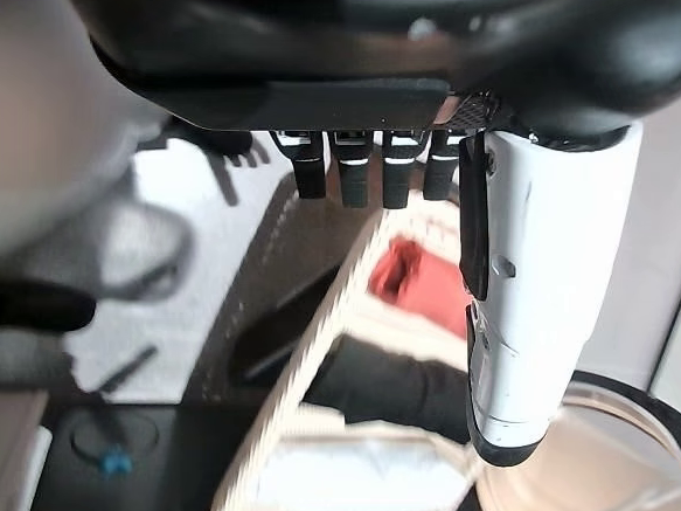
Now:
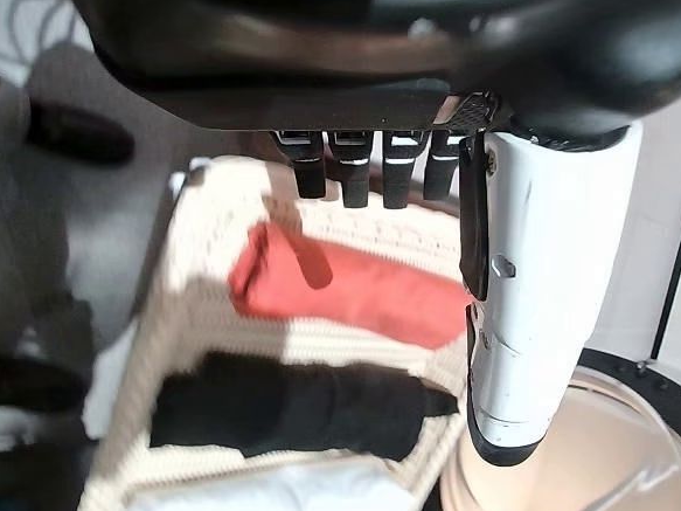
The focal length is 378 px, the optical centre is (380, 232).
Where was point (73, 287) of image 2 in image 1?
[179, 262]
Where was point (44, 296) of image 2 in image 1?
[156, 268]
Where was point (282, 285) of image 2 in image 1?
[425, 289]
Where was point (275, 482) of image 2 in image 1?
[364, 449]
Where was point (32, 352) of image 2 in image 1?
[138, 315]
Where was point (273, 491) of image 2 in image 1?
[363, 456]
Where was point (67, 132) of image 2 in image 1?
[198, 130]
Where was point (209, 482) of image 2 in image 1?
[320, 440]
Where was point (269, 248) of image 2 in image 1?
[421, 259]
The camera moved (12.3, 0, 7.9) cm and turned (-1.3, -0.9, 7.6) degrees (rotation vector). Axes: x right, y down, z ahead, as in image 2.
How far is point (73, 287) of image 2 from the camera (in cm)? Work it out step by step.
Same point in image 1: (179, 262)
Lens distortion: small
Without the rotation = (179, 262) rotated by (1.3, 0.9, -7.6) degrees = (192, 279)
Parallax in x = 192 - 73 = 119 px
Pixels from centre = 192 - 380 = -188 px
Depth = (focal length * move right - pixels from centre * move ahead) / parallax = (378 * 12.3 - (-188) * 7.9) / 119 = (4649.4 - (-1485.2)) / 119 = 6134.6 / 119 = 51.6 cm
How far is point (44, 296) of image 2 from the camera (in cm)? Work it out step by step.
Same point in image 1: (156, 268)
Lens distortion: small
Without the rotation = (156, 268) rotated by (1.3, 0.9, -7.6) degrees = (171, 288)
Parallax in x = 171 - 44 = 127 px
Pixels from centre = 171 - 380 = -209 px
Depth = (focal length * move right - pixels from centre * move ahead) / parallax = (378 * 12.3 - (-209) * 7.9) / 127 = (4649.4 - (-1651.1)) / 127 = 6300.5 / 127 = 49.6 cm
